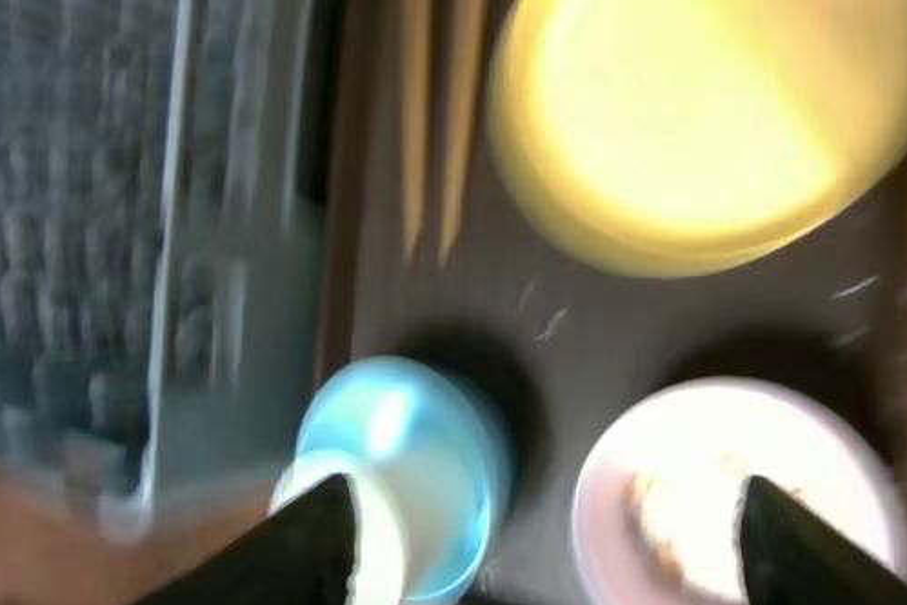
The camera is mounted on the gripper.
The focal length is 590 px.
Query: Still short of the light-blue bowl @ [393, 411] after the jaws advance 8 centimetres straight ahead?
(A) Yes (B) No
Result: A
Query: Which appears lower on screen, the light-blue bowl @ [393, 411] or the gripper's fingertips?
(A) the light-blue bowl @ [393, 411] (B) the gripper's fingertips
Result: B
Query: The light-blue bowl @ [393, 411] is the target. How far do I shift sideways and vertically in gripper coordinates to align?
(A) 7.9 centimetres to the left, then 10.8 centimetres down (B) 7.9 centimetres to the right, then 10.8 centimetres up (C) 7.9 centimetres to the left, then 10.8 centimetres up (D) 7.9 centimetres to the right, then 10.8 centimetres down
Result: A
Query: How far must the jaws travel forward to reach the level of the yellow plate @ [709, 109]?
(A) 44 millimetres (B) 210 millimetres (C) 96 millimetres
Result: B
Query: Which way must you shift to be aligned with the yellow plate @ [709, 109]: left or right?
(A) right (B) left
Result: A
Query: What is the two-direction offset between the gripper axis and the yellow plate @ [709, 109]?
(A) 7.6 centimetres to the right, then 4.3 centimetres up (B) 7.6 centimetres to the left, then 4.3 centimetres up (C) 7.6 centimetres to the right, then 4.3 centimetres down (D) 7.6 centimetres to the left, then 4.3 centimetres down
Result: A
